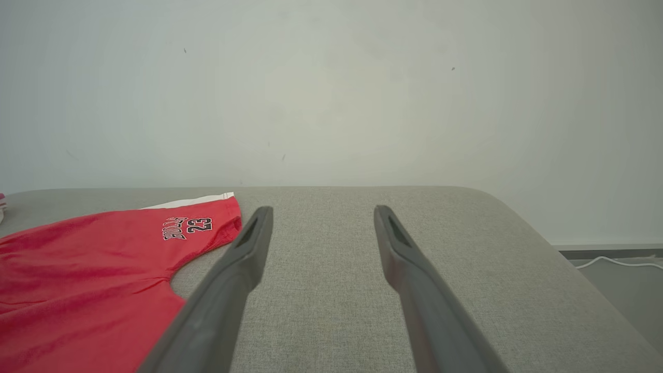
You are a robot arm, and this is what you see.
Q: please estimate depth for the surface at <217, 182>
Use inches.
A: 25.7 inches
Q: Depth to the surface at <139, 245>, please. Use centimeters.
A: 31.0 centimeters
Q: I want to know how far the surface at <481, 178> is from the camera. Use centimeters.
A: 63.2 centimeters
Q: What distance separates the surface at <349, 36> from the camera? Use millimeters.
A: 503 millimeters
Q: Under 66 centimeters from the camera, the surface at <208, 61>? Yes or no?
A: yes
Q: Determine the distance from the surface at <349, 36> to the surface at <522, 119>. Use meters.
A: 0.428 meters
